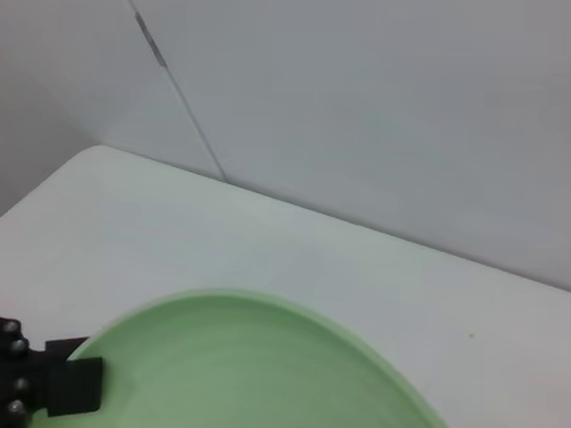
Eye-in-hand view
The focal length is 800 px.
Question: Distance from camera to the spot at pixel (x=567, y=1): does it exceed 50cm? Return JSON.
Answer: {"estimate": false}

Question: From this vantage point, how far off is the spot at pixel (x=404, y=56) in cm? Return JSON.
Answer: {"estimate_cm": 43}

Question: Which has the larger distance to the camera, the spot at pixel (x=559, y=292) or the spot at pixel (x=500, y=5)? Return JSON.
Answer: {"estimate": "spot at pixel (x=559, y=292)"}

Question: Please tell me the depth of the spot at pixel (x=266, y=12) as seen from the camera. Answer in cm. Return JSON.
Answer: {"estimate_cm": 48}

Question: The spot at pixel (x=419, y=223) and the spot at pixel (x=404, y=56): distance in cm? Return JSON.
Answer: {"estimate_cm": 14}

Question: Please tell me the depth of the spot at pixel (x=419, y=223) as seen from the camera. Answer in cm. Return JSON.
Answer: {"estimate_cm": 53}

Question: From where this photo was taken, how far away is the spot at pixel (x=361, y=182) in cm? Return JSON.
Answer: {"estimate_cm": 55}

